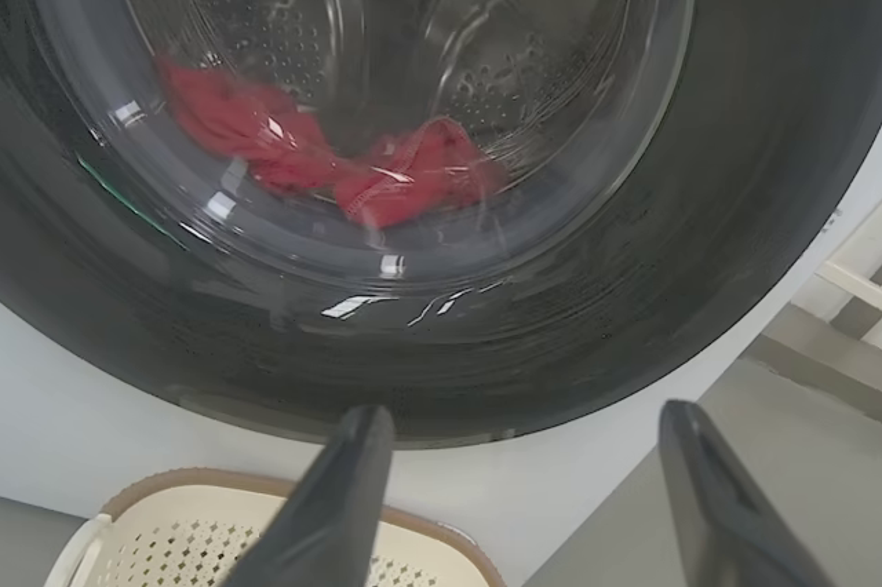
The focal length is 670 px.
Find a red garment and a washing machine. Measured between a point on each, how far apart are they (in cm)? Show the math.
Red garment: at (422, 171), depth ≈ 44.3 cm
Washing machine: at (214, 137), depth ≈ 40.6 cm
Offset in the image plane ≈ 12.3 cm
Depth offset = 44.3 − 40.6 = 3.7 cm
Straight-line distance = √(offset in the image plane² + depth offset²) = √(12.3² + 3.7²) = 12.8 cm
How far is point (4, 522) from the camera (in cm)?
52.0
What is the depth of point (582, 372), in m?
0.406
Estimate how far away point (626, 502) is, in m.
0.932
